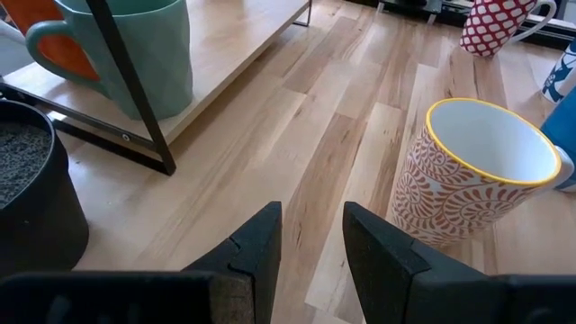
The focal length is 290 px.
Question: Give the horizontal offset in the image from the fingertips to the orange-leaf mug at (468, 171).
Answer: right by 9.9 cm

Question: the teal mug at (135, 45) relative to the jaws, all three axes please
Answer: left by 12.3 cm, up by 6.5 cm and forward by 13.1 cm

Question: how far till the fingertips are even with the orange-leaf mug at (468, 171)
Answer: 6.9 cm

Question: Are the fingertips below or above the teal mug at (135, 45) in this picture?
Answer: below

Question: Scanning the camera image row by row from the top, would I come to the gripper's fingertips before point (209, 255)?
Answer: yes

